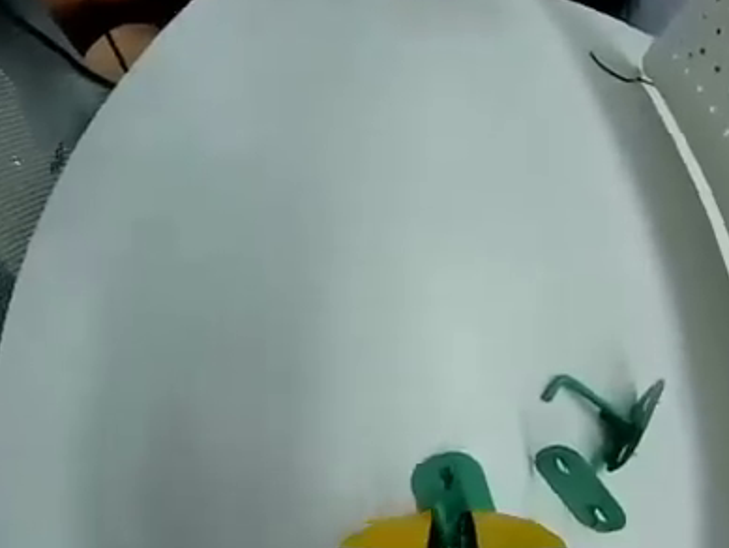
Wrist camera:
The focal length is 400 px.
Comparing the spot at pixel x=182, y=76 and the spot at pixel x=460, y=213, the smaller distance from the camera belongs to the spot at pixel x=460, y=213.
Comparing the spot at pixel x=154, y=254 and the spot at pixel x=392, y=160, the smaller distance from the camera belongs to the spot at pixel x=154, y=254.
Comparing the spot at pixel x=195, y=186 and the spot at pixel x=167, y=107, the smaller distance from the camera belongs to the spot at pixel x=195, y=186.
